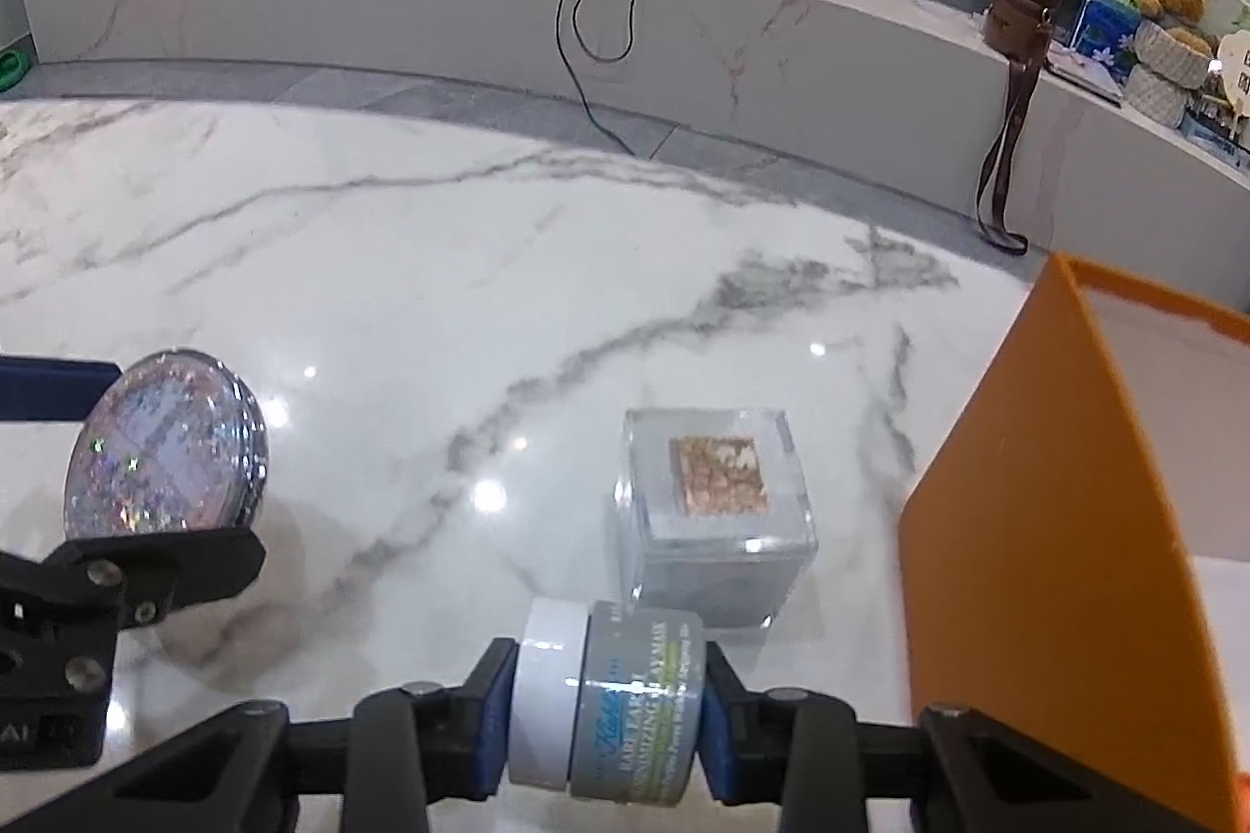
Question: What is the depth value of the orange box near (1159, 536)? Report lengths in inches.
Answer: Somewhere near 4.1in.

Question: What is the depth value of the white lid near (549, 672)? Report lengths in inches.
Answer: Somewhere near 4.5in.

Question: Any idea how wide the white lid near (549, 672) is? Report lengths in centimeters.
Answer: Around 1.0cm across.

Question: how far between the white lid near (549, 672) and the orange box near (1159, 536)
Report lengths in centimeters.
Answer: ~10.8cm

